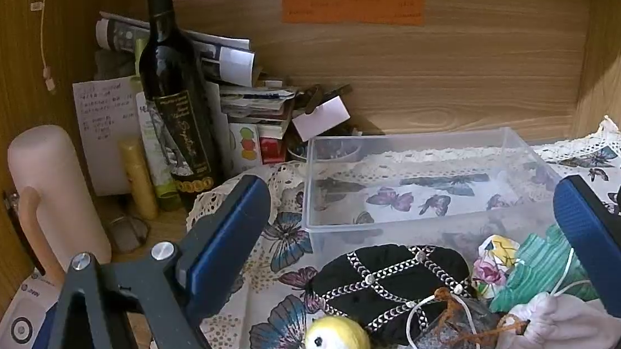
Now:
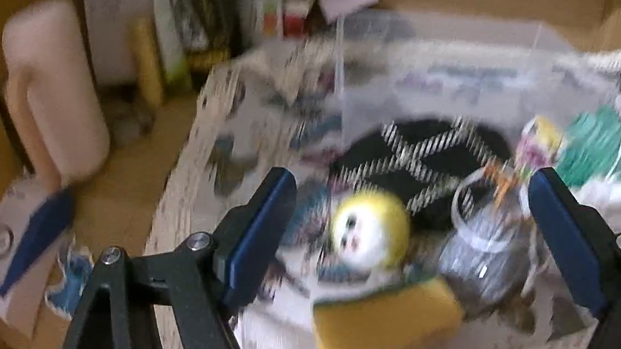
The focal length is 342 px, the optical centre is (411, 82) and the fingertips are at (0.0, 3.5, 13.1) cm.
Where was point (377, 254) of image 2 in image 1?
out of view
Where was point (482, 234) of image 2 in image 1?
[433, 348]
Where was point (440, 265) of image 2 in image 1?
out of view
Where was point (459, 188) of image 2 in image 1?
[413, 311]
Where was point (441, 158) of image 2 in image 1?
[401, 282]
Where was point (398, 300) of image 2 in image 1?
out of view
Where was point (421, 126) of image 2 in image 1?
[382, 253]
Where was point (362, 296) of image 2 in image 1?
out of view
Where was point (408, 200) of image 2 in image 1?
[369, 322]
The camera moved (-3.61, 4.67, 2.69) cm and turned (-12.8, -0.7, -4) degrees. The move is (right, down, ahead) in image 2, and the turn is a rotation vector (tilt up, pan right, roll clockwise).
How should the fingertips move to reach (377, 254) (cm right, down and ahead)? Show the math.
Same point in image 1: out of view, so can't triangulate
Depth ≈ 17.0 cm
Right of the camera ≈ -1.9 cm
Down from the camera ≈ 9.5 cm
From the fingertips = (right, down, depth) - fingertips = (-1.9, 9.5, 17.0) - (0.0, 3.5, 13.1) = (-1.9, 6.0, 3.9) cm
Between the fingers? no
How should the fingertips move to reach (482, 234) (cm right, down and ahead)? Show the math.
Same point in image 1: (433, 348)
Lens distortion: too large to triangulate
Depth ≈ 18.1 cm
Right of the camera ≈ 4.1 cm
Down from the camera ≈ 8.9 cm
From the fingertips = (right, down, depth) - fingertips = (4.1, 8.9, 18.1) - (0.0, 3.5, 13.1) = (4.1, 5.4, 5.0) cm
Between the fingers? no
